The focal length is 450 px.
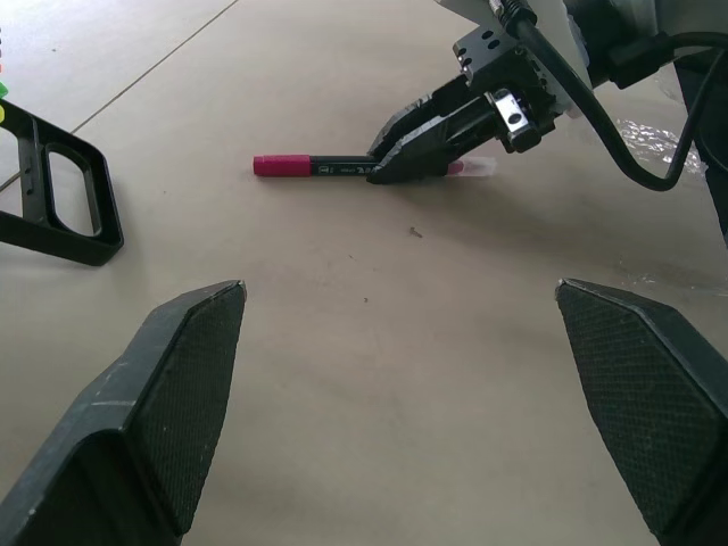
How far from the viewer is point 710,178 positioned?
0.267 m

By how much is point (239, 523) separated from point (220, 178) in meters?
0.154

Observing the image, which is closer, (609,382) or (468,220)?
(609,382)

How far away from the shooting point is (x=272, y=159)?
220 mm

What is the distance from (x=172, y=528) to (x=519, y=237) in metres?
0.191

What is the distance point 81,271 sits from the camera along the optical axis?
17.6 centimetres

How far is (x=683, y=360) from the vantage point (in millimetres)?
62

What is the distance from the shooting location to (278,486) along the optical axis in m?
0.133

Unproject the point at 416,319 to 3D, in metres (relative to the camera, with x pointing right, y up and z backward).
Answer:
(0.021, -0.017, -0.180)

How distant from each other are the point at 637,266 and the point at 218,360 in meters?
0.204

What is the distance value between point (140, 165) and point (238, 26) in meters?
0.157

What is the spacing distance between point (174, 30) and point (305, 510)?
0.312 m

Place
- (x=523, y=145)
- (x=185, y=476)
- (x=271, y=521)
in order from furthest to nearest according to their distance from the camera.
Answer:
(x=523, y=145), (x=271, y=521), (x=185, y=476)

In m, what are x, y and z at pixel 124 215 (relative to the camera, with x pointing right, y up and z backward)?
(-0.105, 0.027, -0.196)

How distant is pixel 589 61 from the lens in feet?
0.630

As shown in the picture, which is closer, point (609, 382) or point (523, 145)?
point (609, 382)

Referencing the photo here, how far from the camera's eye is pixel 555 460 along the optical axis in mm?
147

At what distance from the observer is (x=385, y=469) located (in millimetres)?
142

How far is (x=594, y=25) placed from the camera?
7.34 inches

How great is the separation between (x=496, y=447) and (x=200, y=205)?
159 mm

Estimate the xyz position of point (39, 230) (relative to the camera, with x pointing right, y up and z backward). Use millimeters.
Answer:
(-108, 15, -148)

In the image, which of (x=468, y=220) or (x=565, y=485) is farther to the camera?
(x=468, y=220)

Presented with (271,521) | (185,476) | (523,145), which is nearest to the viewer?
(185,476)
